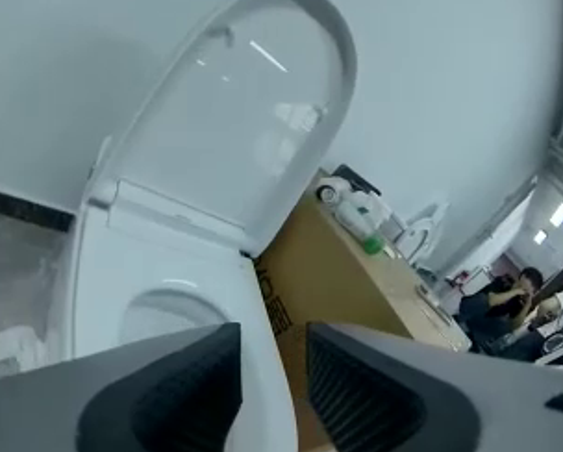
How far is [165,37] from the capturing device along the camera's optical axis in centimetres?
53.5

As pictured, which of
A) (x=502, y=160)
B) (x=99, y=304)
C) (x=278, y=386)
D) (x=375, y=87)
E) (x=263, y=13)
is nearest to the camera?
(x=99, y=304)

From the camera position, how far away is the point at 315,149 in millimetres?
586

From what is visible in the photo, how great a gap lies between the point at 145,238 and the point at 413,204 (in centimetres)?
162.8

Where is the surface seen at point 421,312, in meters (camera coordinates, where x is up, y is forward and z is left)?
(-0.231, 0.686, -0.363)

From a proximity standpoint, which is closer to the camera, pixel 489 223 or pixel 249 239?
pixel 249 239

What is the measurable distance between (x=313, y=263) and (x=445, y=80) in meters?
1.021

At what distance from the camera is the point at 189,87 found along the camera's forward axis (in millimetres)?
418

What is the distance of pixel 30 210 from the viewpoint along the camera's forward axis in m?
0.691

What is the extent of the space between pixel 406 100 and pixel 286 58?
0.747 meters

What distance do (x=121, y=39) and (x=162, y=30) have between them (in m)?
0.097

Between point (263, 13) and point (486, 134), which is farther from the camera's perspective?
point (486, 134)

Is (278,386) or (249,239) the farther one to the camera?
(249,239)

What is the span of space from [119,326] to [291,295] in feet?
1.184

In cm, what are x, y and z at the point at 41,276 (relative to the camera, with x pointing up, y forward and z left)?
(-16.6, 65.9, 68.6)

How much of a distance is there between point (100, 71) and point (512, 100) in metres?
2.113

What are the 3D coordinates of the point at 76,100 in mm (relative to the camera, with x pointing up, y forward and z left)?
(295, 547, 504)

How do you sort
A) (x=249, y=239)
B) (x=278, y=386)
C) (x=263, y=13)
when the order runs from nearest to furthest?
1. (x=263, y=13)
2. (x=278, y=386)
3. (x=249, y=239)

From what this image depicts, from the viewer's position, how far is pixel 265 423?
1.338 feet

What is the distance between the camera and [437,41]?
833 millimetres

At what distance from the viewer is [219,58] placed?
411mm

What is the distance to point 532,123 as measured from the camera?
1.758m

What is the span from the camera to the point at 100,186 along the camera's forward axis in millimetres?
419
